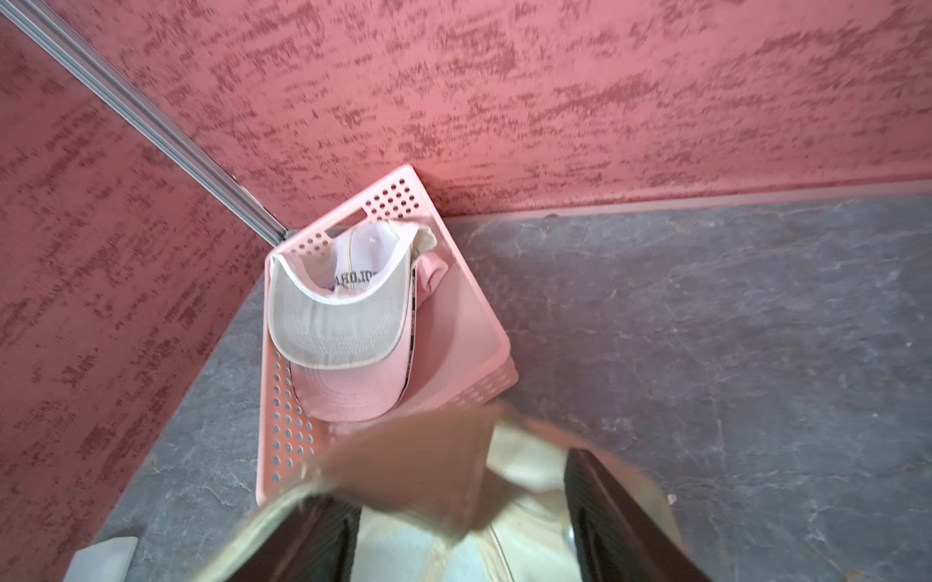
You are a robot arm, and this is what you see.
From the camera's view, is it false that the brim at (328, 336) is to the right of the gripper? Yes.
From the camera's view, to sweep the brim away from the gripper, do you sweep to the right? No.
